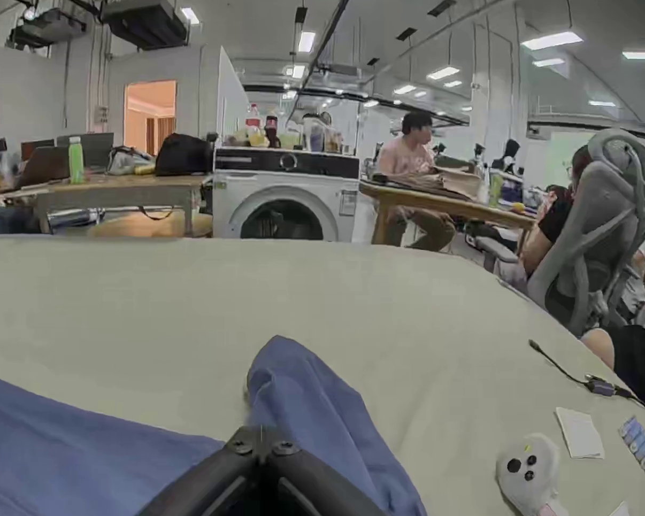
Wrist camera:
In this image, the depth of the point at (182,125) is roughly 5.19 metres.
The z-distance from the camera to the point at (165,123) is 5.43 metres.
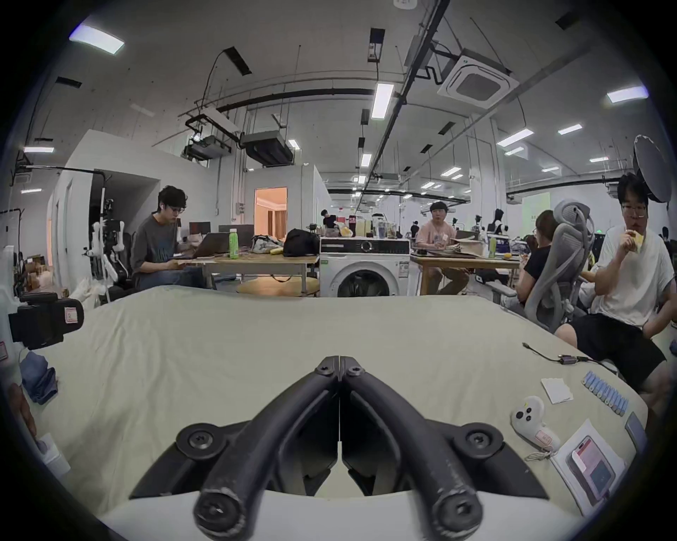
In this image, the depth of the point at (210,116) is roughly 2.65 metres.
The z-distance from the camera to the point at (459,249) is 1.28 metres.
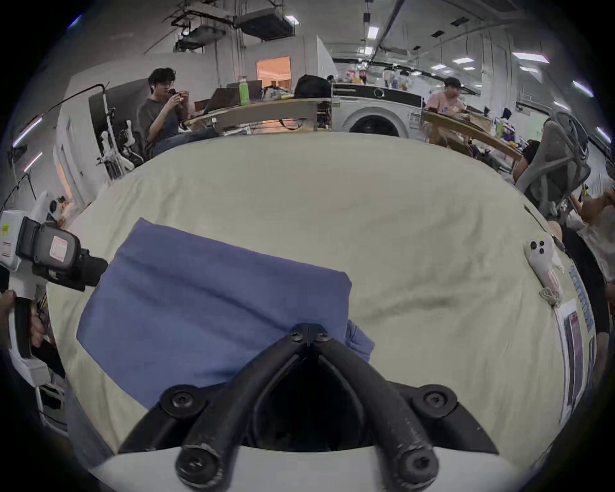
In this image, the depth of the point at (158,172) is roughly 0.48 metres.
The z-distance from the camera to the point at (354,149) is 0.47 metres.
